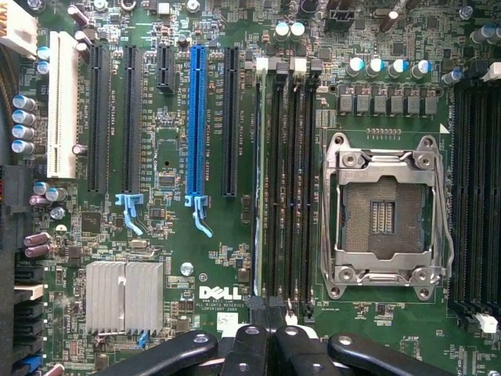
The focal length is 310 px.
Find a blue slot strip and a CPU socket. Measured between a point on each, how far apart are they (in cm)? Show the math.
Blue slot strip: at (196, 199), depth ≈ 18.2 cm
CPU socket: at (385, 223), depth ≈ 19.2 cm
Difference in the image plane ≈ 11.7 cm
Depth difference = 19.2 - 18.2 = 1.0 cm
Total distance = √(difference in the image plane² + depth difference²) = √(11.7² + 1.0²) = 11.7 cm
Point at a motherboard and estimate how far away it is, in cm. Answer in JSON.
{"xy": [218, 153], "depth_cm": 19.5}
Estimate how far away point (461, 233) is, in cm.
19.1
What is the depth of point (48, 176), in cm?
17.9
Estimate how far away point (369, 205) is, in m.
0.192
